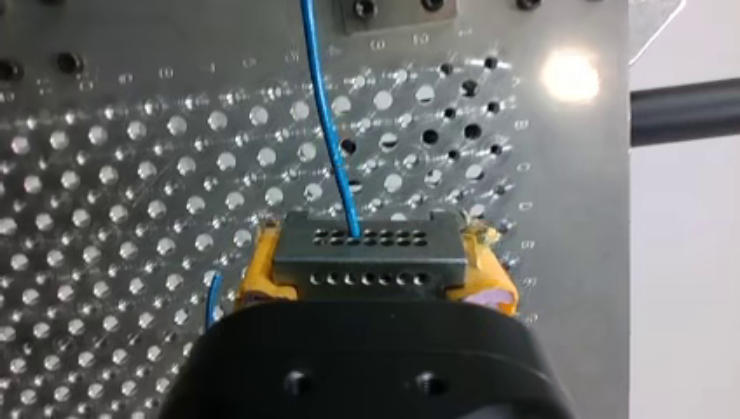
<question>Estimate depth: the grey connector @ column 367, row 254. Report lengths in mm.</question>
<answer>116 millimetres.</answer>
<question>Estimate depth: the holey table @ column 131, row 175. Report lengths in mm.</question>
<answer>268 millimetres.</answer>
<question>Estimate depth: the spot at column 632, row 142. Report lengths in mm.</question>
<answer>287 millimetres.</answer>
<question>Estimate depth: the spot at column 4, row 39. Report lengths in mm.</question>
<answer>251 millimetres.</answer>
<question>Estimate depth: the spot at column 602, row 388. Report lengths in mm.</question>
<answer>306 millimetres.</answer>
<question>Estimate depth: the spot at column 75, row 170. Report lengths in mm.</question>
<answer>268 millimetres.</answer>
